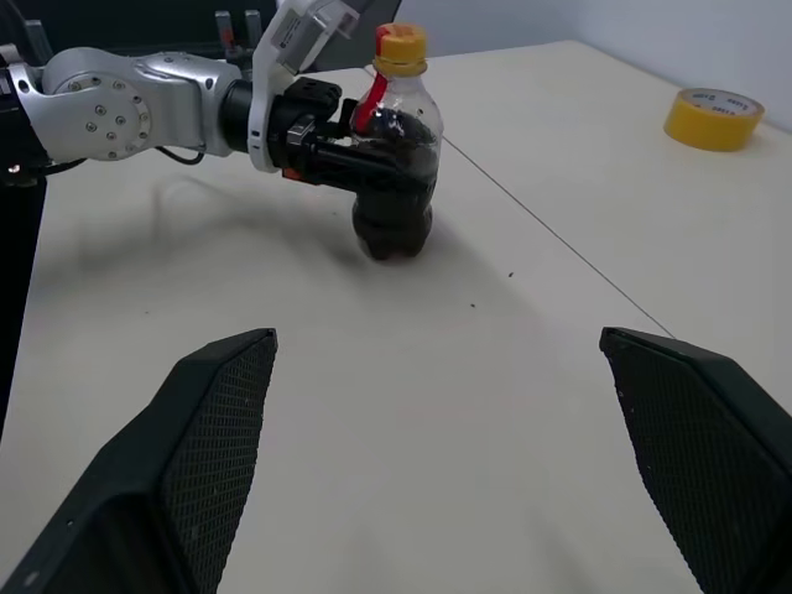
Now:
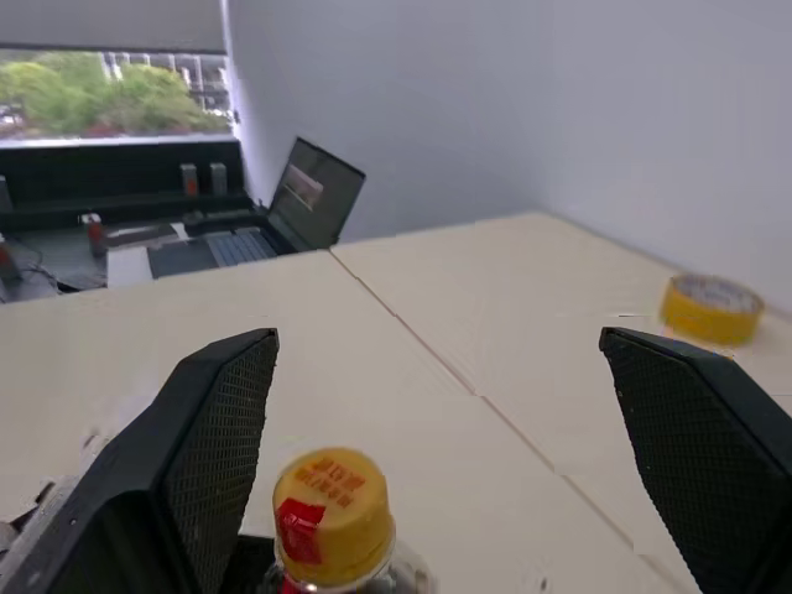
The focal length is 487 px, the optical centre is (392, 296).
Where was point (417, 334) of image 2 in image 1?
hidden
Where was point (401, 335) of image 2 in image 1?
hidden
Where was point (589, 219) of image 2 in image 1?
[622, 47]
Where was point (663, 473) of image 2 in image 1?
on the gripper
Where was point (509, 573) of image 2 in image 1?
[487, 272]
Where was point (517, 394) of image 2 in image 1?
[518, 174]
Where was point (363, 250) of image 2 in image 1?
hidden
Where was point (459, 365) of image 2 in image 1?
[471, 153]
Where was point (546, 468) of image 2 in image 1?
[530, 220]
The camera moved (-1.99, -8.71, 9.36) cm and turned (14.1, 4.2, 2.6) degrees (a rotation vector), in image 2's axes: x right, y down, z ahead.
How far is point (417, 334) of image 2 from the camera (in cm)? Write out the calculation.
Same point in image 1: hidden, so can't triangulate
Depth ~ 49.0 cm
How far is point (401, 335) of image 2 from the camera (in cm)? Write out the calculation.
Same point in image 1: hidden, so can't triangulate
Depth ~ 48.7 cm
